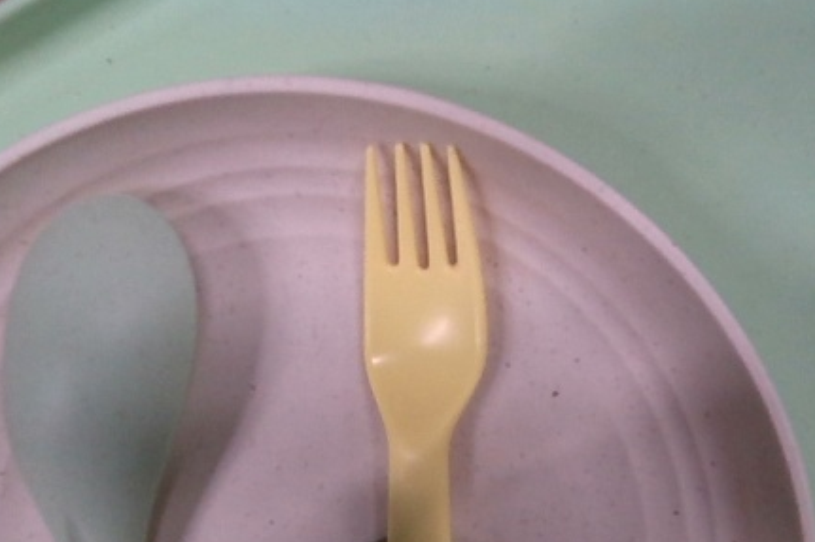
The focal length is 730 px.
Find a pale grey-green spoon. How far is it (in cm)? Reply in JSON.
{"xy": [95, 342], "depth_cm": 13.1}
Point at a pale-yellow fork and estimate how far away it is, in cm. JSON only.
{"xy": [424, 323], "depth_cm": 14.4}
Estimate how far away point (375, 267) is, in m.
0.143
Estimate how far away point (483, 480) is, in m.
0.156
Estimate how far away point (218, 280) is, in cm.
15.2
